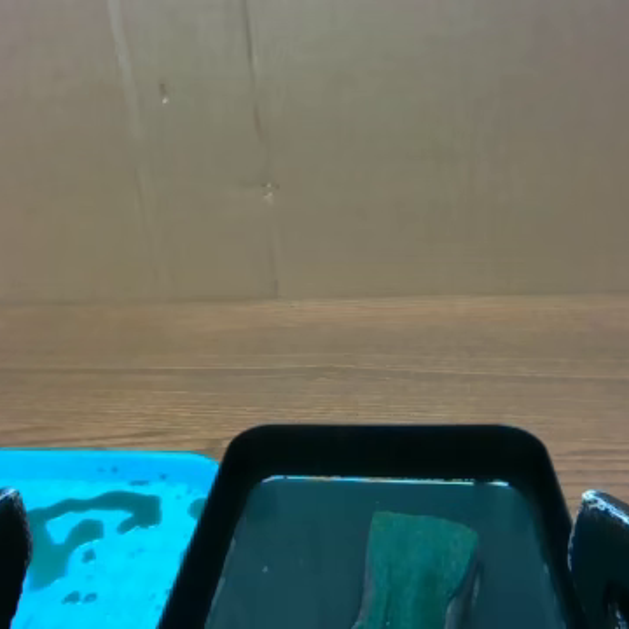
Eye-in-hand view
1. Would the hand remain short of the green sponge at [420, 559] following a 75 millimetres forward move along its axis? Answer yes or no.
yes
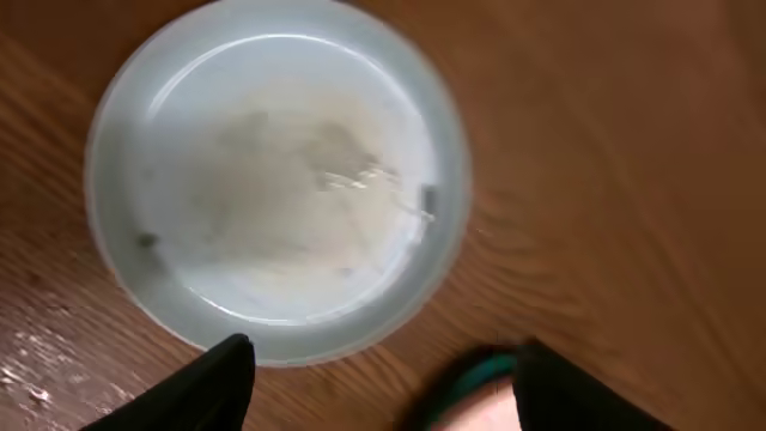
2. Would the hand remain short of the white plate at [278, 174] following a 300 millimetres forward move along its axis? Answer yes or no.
no
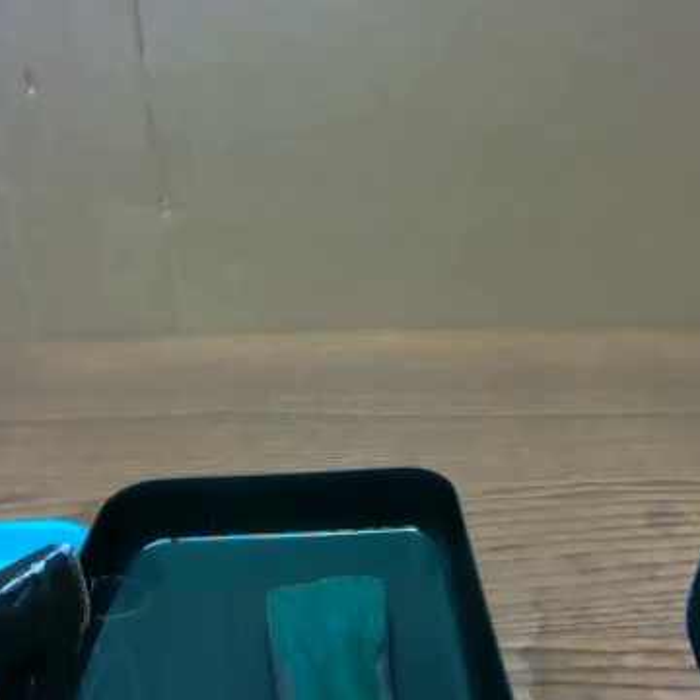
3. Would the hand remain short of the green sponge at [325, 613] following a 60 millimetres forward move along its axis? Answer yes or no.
yes
